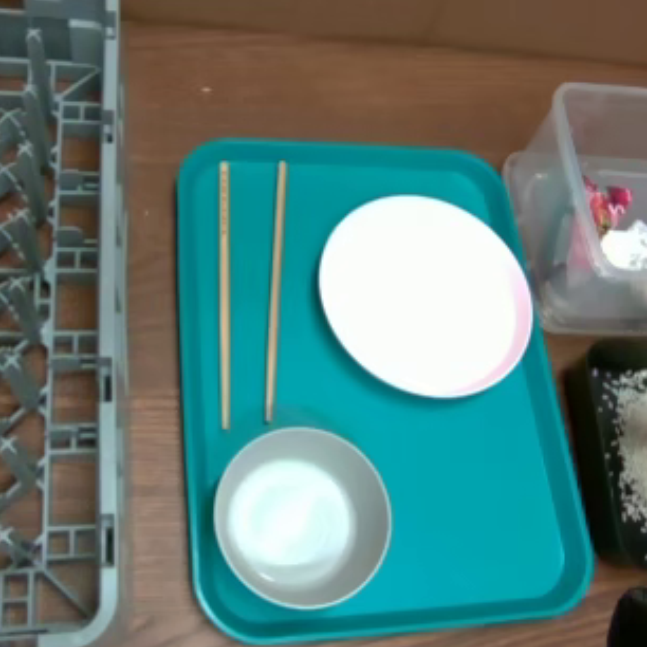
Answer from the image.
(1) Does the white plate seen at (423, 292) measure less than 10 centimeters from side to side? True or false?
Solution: False.
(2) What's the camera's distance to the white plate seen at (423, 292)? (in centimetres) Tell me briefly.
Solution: The range from the camera to the white plate seen at (423, 292) is 58.8 centimeters.
